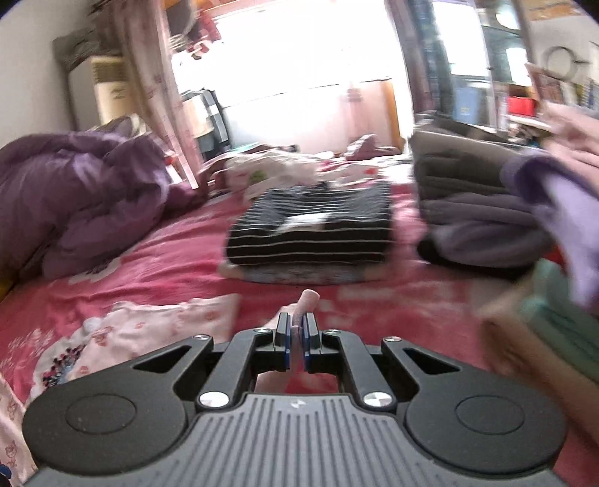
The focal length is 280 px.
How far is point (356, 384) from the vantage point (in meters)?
0.062

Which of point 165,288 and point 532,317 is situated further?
point 165,288

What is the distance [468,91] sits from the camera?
1.284 metres

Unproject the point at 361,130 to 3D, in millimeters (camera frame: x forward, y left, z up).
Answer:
(3052, -760, 1466)

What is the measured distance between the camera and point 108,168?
62.6 cm

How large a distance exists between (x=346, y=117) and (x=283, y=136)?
79.0 centimetres

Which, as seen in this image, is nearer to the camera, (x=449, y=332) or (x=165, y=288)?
(x=449, y=332)

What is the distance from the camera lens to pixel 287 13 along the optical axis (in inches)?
93.62

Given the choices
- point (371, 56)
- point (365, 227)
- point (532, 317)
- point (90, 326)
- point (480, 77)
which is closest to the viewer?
point (532, 317)

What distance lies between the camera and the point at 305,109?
2996 millimetres

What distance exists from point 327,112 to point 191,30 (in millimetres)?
1835

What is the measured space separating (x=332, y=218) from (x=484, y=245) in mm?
169

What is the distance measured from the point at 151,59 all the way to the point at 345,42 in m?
2.183

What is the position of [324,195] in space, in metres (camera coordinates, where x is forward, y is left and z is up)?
(0.406, -0.040, 0.085)

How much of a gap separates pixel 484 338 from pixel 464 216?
0.442 ft

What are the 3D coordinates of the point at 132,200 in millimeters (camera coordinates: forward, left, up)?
(618, 426, 132)

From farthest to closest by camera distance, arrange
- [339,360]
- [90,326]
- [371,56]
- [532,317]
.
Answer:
[371,56]
[90,326]
[532,317]
[339,360]

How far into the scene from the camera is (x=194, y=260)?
0.436m

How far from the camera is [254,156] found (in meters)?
0.675

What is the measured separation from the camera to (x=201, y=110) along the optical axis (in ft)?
7.618

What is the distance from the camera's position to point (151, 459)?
35 millimetres

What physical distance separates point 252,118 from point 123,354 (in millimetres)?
3220

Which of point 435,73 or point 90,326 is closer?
point 90,326
